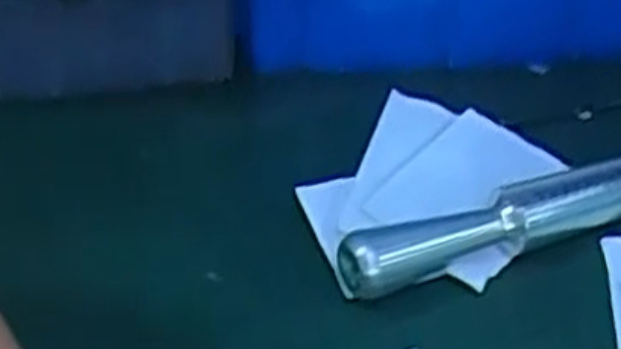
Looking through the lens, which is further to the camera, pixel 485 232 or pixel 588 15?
pixel 588 15

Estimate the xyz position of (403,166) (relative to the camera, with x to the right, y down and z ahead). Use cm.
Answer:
(3.3, -0.3, 39.7)

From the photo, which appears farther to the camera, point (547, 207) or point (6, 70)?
point (6, 70)

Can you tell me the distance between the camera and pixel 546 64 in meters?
0.440

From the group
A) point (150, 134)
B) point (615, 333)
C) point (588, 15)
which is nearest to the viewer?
point (615, 333)

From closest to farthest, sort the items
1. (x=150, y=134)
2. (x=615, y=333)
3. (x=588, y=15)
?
(x=615, y=333)
(x=588, y=15)
(x=150, y=134)

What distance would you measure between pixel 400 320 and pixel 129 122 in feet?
0.537

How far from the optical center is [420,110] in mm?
420

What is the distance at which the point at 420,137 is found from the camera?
0.409m

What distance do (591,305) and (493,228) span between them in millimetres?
41

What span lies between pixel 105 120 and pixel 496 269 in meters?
0.179

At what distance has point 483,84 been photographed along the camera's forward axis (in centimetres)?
43.8

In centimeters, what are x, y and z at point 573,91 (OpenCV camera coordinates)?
(10.5, -3.3, 43.7)

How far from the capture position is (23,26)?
0.453 meters

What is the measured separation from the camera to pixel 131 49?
1.504 feet

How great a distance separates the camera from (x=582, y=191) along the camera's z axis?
37.2 cm

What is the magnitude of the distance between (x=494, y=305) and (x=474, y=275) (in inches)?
0.47

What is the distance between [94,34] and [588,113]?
0.199 m

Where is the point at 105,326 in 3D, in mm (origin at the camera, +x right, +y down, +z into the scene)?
(-66, 49, 363)

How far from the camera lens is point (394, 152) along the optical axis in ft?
1.309

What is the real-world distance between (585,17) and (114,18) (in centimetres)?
18.3

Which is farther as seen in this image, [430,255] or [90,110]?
[90,110]

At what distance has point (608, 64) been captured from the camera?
437mm
